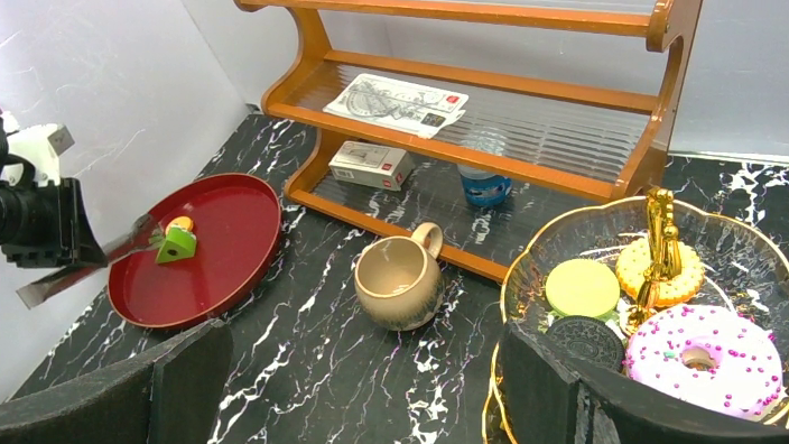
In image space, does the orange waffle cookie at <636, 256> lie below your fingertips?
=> No
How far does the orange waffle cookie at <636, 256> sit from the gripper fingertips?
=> About 22.3 cm
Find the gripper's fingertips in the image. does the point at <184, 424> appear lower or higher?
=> Lower
